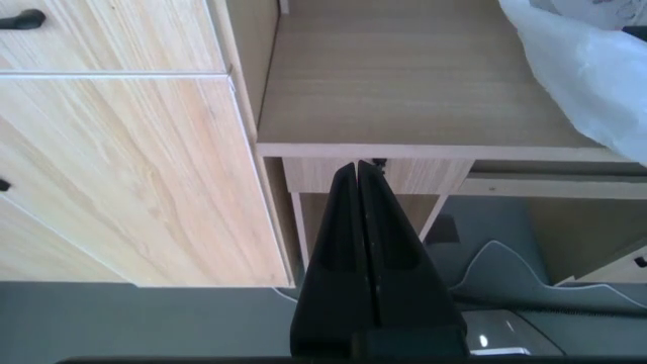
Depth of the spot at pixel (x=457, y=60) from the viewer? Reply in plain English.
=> The spot at pixel (x=457, y=60) has a depth from the camera of 0.557 metres.
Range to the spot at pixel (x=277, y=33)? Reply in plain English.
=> The distance between the lens and the spot at pixel (x=277, y=33) is 0.583 metres.
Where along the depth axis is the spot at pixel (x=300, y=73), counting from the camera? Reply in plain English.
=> In this image, the depth of the spot at pixel (x=300, y=73) is roughly 0.528 metres.
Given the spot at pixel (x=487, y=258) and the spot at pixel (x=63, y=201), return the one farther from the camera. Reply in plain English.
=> In this photo, of the spot at pixel (x=487, y=258) and the spot at pixel (x=63, y=201), the more distant one is the spot at pixel (x=487, y=258).
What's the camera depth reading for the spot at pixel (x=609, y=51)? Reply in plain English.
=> The camera sees the spot at pixel (x=609, y=51) at a depth of 0.390 metres.
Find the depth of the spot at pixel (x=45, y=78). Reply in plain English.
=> The range from the camera to the spot at pixel (x=45, y=78) is 0.376 metres.
